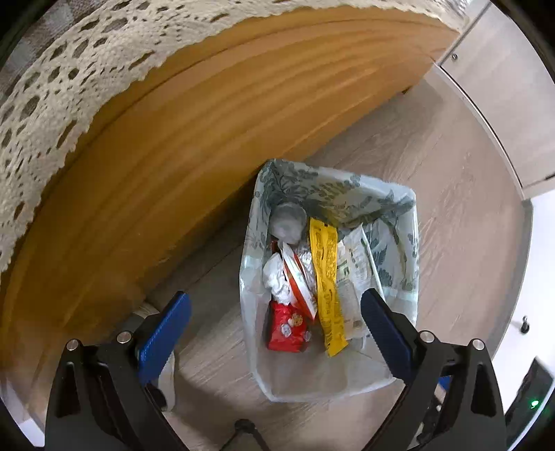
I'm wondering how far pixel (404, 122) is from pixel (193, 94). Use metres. 0.663 metres.
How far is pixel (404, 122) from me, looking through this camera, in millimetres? 501 millimetres.
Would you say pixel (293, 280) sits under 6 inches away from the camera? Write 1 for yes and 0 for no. 0
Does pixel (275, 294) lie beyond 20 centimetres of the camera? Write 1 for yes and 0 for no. 1
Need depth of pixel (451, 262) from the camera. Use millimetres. 443 millimetres.
